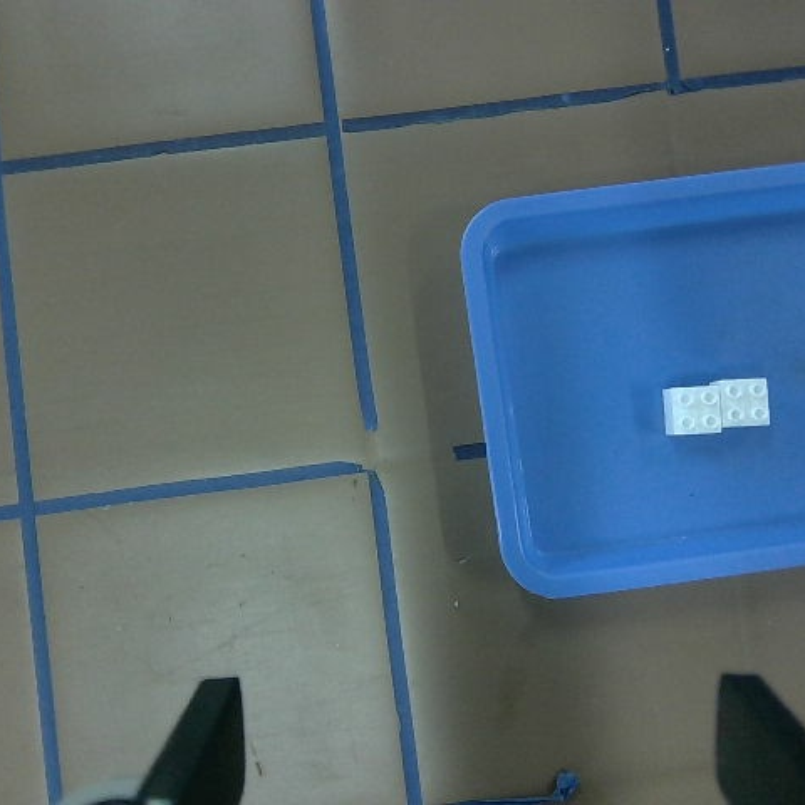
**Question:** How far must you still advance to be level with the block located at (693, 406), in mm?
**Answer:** 363 millimetres.

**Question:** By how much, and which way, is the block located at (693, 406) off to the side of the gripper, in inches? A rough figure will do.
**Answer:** 7 inches right.

